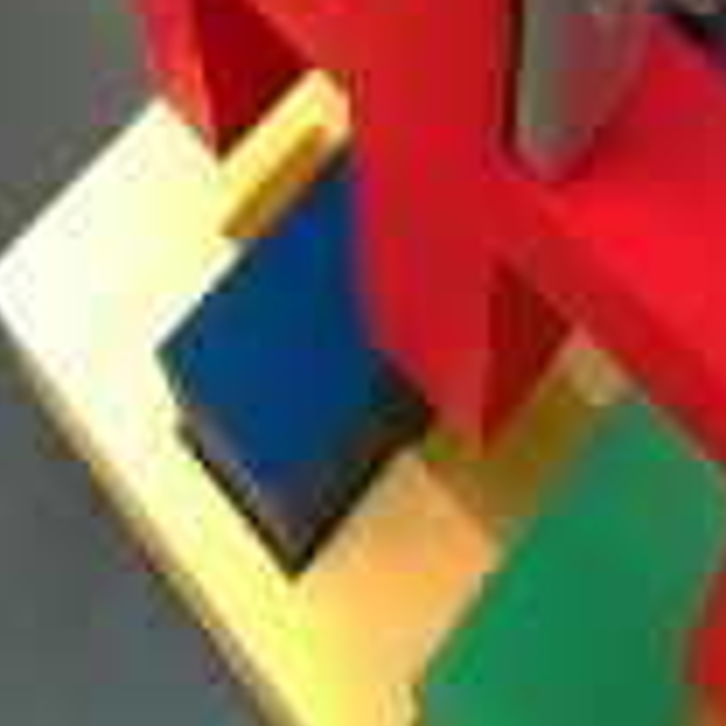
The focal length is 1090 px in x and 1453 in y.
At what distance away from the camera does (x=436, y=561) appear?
23.0 cm

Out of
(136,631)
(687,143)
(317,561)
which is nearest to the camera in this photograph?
(687,143)

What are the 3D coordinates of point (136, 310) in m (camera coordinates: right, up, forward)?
(-0.053, 0.010, 0.258)

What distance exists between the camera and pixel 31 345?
0.258 meters

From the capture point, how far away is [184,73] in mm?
218

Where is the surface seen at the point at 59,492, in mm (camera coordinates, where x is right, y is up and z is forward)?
(-82, -26, 304)

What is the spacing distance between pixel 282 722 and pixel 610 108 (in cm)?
15.0

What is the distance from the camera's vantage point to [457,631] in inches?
7.69

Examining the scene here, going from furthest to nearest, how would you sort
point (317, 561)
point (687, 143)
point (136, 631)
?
point (136, 631)
point (317, 561)
point (687, 143)

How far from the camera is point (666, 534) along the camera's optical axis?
0.198 metres

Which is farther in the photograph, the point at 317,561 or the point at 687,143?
the point at 317,561

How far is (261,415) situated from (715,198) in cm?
10.3

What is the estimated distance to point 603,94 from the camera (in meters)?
0.134

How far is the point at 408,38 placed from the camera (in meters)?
0.144

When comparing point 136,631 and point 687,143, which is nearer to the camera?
point 687,143

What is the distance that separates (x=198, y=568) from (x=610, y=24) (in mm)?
146

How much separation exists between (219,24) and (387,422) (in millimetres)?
70

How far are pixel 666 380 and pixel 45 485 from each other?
0.685 ft

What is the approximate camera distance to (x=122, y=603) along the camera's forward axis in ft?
0.953

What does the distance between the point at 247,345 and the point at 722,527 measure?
95 millimetres

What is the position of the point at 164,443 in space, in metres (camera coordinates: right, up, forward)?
(-0.044, -0.013, 0.245)

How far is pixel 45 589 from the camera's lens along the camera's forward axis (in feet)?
0.964
